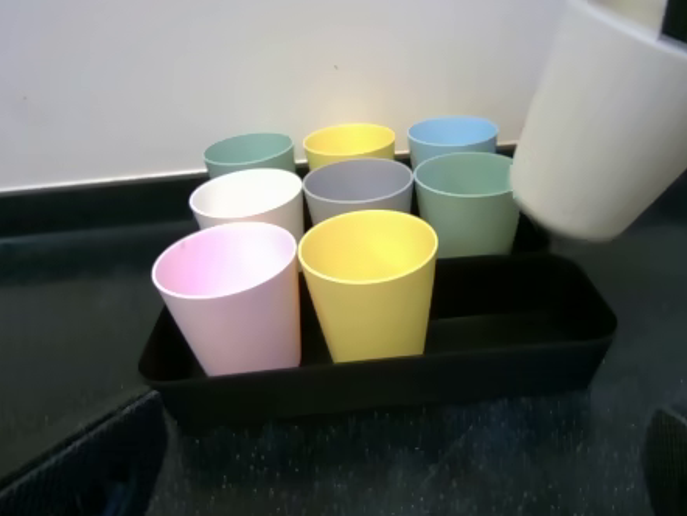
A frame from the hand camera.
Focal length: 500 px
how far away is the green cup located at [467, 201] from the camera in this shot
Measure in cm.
Looks like 34.9 cm.

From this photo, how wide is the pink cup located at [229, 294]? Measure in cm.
I'd estimate 6.9 cm.

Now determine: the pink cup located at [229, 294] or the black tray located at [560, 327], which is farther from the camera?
The black tray lies farther out.

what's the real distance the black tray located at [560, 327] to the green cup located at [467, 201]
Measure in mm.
Close to 110 mm.

